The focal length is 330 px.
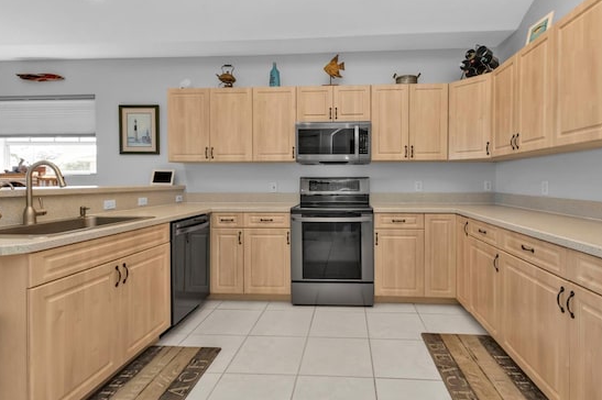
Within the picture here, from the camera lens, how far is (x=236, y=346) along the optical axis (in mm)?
2397

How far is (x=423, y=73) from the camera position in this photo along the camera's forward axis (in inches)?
144

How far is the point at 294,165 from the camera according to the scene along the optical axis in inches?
151

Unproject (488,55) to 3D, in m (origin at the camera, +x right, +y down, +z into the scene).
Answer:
(1.79, -1.39, 3.07)

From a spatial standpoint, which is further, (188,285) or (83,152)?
(83,152)

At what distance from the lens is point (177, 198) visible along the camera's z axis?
12.8ft

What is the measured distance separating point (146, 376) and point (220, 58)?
3347 mm

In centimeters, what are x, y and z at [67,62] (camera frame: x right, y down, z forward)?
(-292, -173, 417)

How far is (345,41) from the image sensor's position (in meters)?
3.42

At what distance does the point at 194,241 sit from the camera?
294 cm

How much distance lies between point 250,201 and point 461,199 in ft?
7.98

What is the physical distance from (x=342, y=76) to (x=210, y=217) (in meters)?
2.17

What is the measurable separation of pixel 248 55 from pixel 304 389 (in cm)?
350

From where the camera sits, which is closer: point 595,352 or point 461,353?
point 595,352

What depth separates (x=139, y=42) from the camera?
355cm

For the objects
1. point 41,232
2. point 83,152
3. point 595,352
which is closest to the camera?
point 595,352

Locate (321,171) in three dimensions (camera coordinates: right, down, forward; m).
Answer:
(0.24, -0.33, 3.78)

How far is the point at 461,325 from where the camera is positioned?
8.81 ft

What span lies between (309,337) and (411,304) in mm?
1188

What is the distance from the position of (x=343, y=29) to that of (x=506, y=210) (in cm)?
235

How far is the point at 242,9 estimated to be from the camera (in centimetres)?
318

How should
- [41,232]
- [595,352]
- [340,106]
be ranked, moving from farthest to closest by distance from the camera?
[340,106] > [41,232] > [595,352]

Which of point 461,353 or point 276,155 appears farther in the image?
point 276,155
